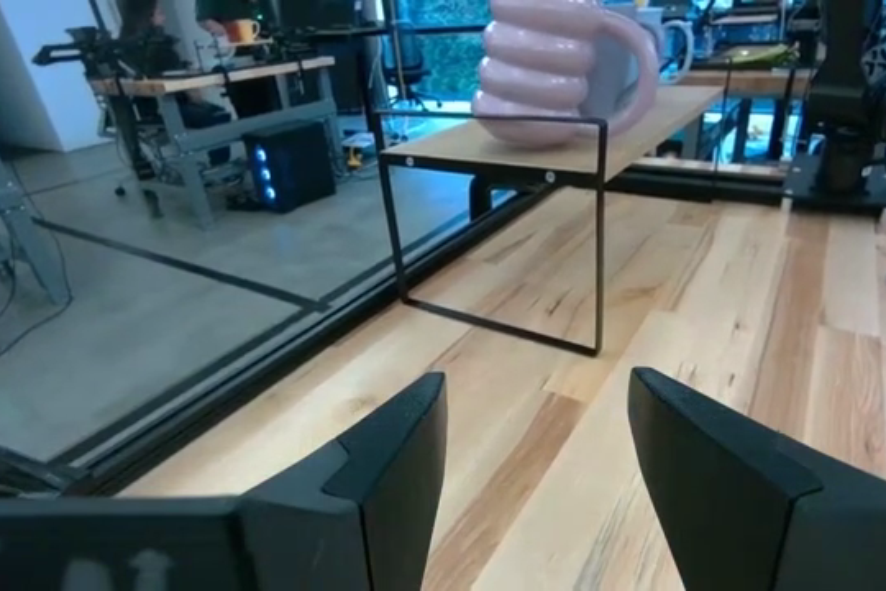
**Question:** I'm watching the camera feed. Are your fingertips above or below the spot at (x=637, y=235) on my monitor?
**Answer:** Below.

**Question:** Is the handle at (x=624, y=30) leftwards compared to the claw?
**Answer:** No.

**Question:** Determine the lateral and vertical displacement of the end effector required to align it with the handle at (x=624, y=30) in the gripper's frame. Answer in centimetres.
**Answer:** Right: 8.5 cm; up: 10.7 cm.

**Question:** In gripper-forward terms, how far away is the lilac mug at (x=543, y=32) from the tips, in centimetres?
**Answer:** 32.8 cm.

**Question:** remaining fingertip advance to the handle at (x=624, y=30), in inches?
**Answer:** 12.3 in.

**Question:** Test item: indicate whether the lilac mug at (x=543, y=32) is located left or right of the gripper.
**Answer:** Right.

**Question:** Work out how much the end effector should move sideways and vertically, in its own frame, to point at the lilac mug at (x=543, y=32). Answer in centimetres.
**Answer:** Right: 3.0 cm; up: 10.8 cm.

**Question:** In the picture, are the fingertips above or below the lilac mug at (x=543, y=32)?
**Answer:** Below.

